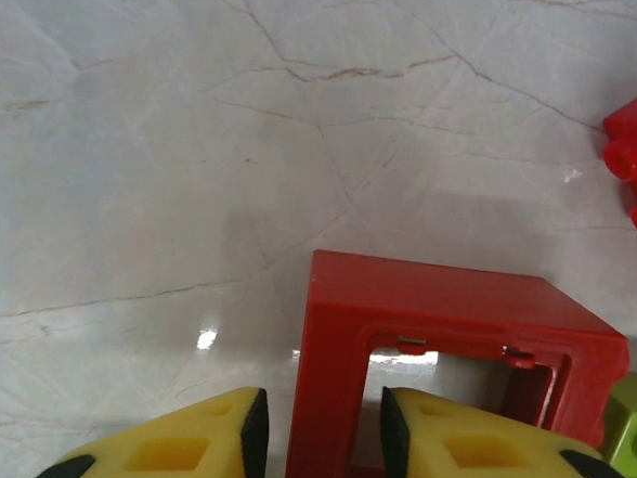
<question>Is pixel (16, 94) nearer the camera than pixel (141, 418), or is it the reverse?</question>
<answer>pixel (16, 94)</answer>
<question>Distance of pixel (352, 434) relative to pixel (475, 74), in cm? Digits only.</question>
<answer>7.9</answer>
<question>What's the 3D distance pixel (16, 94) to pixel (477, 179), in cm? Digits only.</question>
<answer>10.5</answer>
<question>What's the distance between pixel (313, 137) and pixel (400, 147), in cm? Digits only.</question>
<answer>2.0</answer>
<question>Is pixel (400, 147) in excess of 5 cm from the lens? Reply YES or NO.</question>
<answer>YES</answer>
